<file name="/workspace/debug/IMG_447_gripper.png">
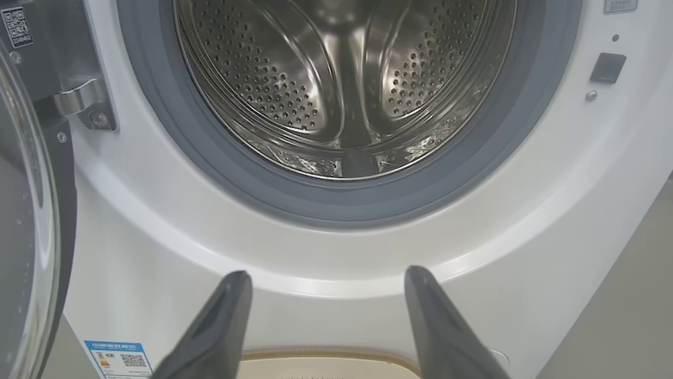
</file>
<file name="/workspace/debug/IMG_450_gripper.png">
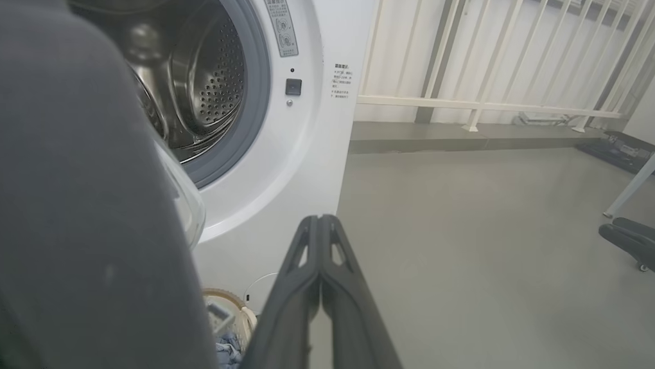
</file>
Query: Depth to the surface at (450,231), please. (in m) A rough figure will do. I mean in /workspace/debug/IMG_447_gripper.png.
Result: Around 0.38 meters.
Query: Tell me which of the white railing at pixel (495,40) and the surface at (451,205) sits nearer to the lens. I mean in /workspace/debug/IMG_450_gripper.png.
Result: The surface at (451,205).
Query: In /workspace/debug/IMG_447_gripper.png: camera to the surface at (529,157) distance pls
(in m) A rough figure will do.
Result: Around 0.34 meters.
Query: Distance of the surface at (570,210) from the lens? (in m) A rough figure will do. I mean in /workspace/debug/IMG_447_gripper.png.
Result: Around 0.35 meters.
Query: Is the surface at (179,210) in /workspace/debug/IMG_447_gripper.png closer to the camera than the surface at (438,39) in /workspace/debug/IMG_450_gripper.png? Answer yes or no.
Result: Yes.
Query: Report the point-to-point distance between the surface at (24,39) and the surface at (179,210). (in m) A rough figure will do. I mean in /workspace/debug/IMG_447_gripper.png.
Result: Around 0.17 meters.
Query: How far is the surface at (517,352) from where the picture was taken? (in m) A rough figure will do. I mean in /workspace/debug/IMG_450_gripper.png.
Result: Around 0.64 meters.
